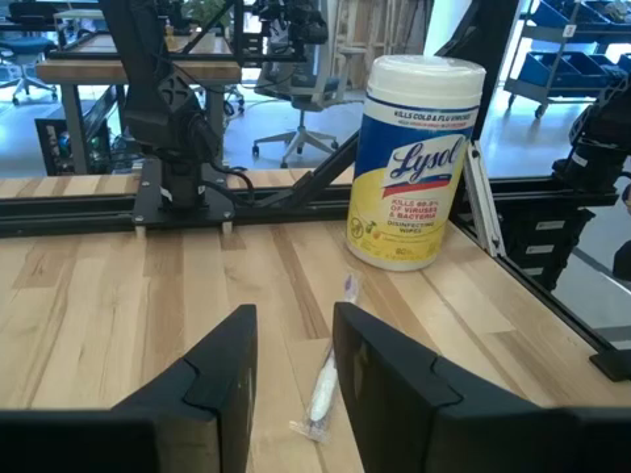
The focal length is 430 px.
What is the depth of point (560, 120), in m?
4.048
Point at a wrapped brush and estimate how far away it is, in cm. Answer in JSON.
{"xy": [324, 385], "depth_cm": 33.0}
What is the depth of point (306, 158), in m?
2.967
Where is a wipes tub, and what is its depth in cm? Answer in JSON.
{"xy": [416, 162], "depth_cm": 40.7}
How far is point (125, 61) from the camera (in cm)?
42.9
